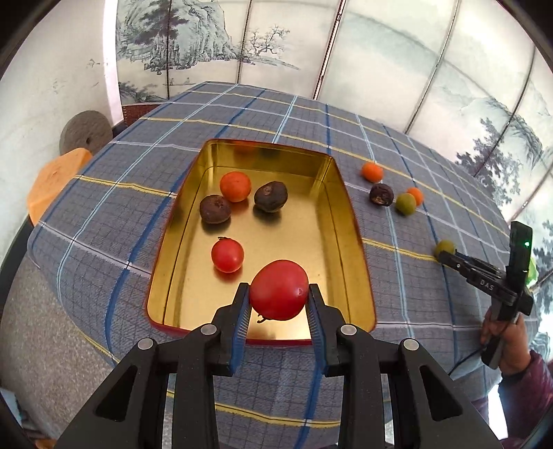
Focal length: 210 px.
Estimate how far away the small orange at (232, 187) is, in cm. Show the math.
True span ≈ 3.8 cm
Edges: (219, 187), (251, 187)
Span in the image = 251 − 219 = 32 px
Depth = focal length × true span ÷ span in the image = 210 × 3.8 ÷ 32 = 24.9 cm
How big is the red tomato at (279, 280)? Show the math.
True span ≈ 3.2 cm
Edges: (276, 319), (281, 259)
Span in the image = √((281 − 276)² + (319 − 259)²) = 60 px
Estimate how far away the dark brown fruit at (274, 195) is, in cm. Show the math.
True span ≈ 4.0 cm
Edges: (256, 205), (287, 189)
Span in the image = √((287 − 256)² + (205 − 189)²) = 35 px
Depth = focal length × true span ÷ span in the image = 210 × 4.0 ÷ 35 = 24.0 cm
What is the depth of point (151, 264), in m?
0.192
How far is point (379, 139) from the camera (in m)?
0.496
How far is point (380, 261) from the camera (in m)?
0.244
